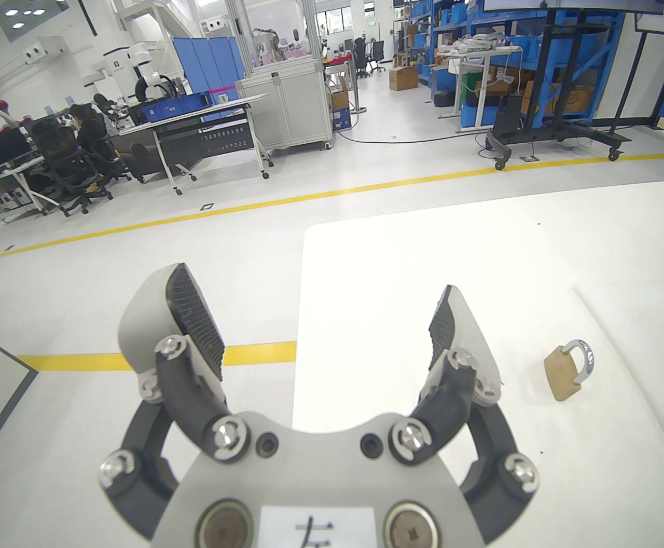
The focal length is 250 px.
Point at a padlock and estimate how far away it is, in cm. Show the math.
Position in the image: (563, 377)
Endpoints: (561, 346), (580, 389)
Size in the image = sqrt((580 - 561)^2 + (389 - 346)^2) = 47 px
True size: about 4.1 cm
Depth = focal length * true size / size in the image = 250 * 4.1 / 47 = 21.8 cm
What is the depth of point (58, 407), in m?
1.135
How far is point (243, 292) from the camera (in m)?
1.517
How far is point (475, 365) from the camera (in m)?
0.082
